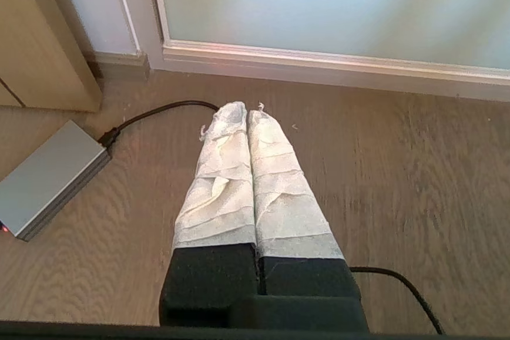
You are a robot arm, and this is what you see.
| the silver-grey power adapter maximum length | 21.7 cm |
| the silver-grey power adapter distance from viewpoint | 68.9 cm |
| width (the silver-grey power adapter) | 11.3 cm |
